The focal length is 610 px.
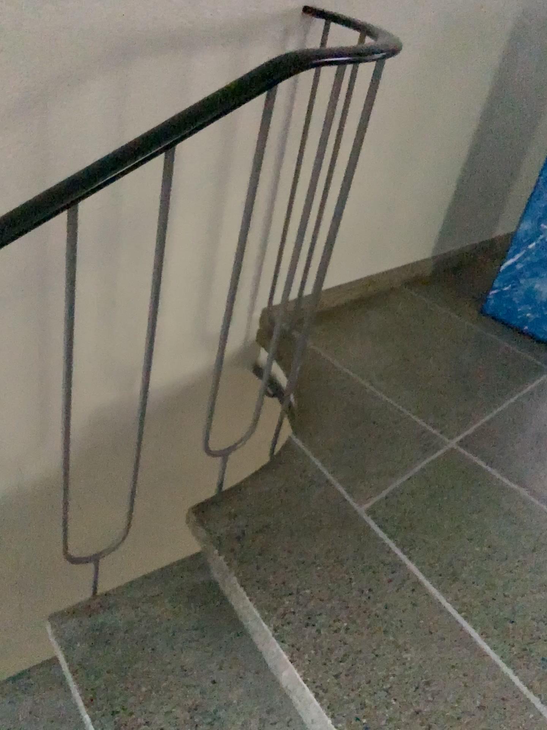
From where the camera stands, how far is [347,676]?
42.8 inches

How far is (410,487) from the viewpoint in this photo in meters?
1.52

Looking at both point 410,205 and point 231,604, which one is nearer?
point 231,604

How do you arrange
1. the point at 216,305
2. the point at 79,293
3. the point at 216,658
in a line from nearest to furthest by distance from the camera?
the point at 216,658, the point at 79,293, the point at 216,305

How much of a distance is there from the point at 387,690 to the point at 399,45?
125cm

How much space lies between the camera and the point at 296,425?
1623 mm

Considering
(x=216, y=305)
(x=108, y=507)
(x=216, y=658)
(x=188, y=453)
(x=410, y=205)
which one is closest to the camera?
(x=216, y=658)

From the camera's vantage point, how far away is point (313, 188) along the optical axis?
136 centimetres

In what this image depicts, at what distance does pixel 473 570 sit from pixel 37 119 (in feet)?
4.18

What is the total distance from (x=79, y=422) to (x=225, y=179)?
0.75 metres

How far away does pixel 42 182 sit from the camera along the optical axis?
47.6 inches

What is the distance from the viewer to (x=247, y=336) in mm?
1996

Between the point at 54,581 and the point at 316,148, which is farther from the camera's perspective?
the point at 54,581

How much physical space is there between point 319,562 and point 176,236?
2.90 ft

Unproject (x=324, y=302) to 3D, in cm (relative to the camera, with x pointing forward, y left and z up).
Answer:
(218, -19, 20)

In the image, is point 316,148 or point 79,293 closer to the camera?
point 316,148

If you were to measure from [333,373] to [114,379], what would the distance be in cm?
64

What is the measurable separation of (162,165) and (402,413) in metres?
1.10

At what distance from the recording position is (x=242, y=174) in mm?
1589

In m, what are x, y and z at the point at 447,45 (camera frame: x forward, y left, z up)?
(1.96, -0.56, 1.00)

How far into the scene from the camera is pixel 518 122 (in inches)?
101

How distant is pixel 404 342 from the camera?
211 centimetres

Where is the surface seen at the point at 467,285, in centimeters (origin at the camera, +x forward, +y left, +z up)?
(263, -84, 31)
